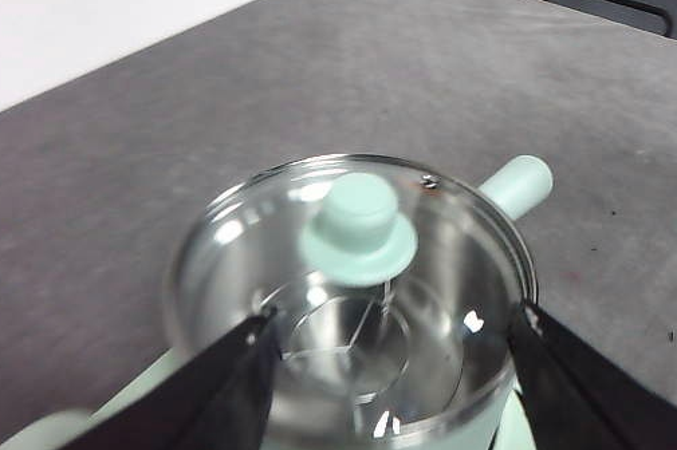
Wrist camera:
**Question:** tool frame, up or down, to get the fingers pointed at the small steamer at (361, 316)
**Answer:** down

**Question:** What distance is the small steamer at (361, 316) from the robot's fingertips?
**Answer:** 21.5 centimeters

